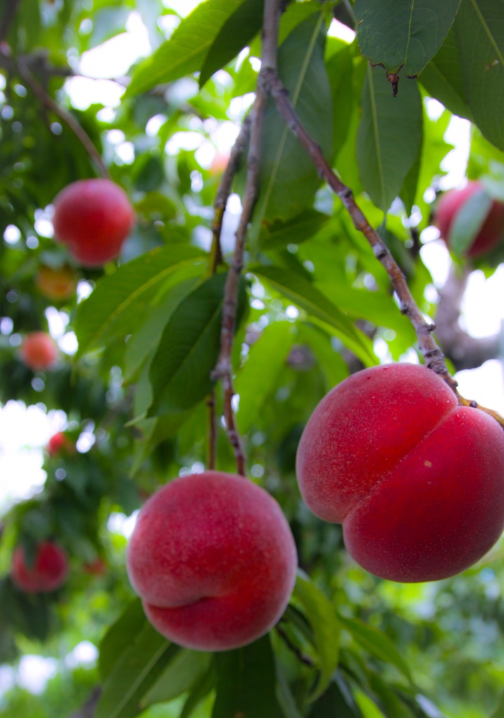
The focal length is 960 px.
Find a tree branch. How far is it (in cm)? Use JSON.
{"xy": [63, 116], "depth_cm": 76.9}
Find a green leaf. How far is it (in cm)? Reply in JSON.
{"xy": [277, 139], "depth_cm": 44.6}
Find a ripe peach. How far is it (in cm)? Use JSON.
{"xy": [212, 560], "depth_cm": 40.8}
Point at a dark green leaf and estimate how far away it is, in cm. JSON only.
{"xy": [387, 137], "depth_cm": 42.8}
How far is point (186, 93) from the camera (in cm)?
81.5
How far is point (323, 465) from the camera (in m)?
0.363
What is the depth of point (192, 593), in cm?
41.3
